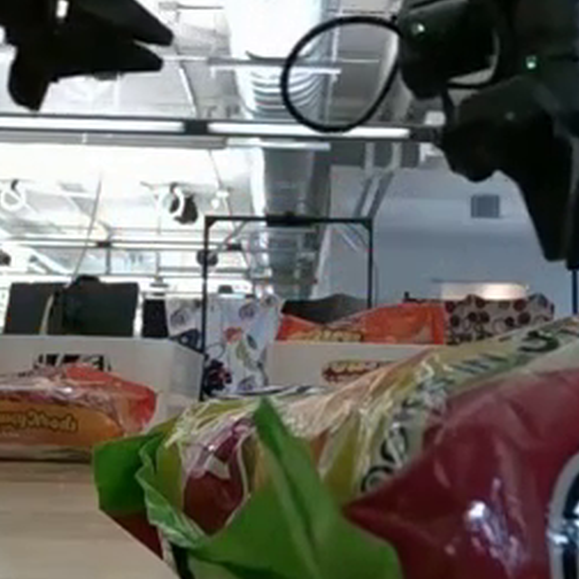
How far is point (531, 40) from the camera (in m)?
0.51
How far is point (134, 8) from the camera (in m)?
0.52
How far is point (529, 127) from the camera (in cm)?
48.0
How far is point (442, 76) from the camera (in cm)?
56.7
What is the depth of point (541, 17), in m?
0.51
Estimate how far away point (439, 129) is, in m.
0.55
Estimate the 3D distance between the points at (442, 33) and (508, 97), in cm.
12.4
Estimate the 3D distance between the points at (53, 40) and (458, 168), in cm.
30.9
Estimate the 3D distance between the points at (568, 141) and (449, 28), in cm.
13.9
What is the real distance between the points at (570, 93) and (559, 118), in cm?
6.1
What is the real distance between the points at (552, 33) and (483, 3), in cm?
6.5
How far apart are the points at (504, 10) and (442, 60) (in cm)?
5.4
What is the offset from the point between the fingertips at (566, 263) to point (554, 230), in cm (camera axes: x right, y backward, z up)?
-1.4, 2.0, 1.9
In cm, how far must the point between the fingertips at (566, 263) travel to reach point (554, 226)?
3.4
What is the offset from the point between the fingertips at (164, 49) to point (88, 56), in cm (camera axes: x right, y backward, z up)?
-5.3, 0.8, -0.8
